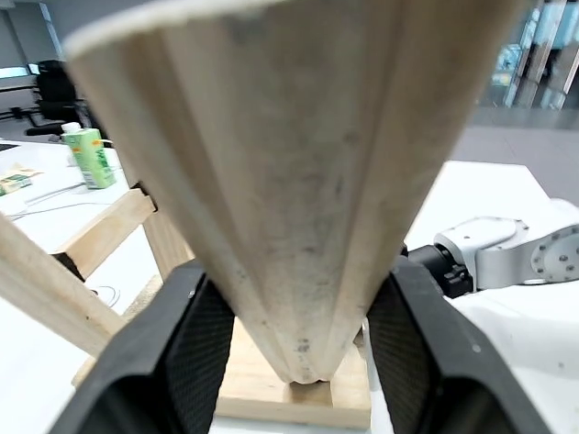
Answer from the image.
front-most of point (493, 302), point (43, 183): Point (493, 302)
point (54, 226) camera range: 0.52 m
depth reading for point (551, 283): 0.22 m
camera depth of point (484, 232): 0.23 m
point (452, 277) camera distance: 0.23 m
measured depth of point (143, 123): 0.04 m
point (452, 277) distance from point (493, 302): 0.11 m
distance from point (54, 226) to point (143, 123): 0.63 m
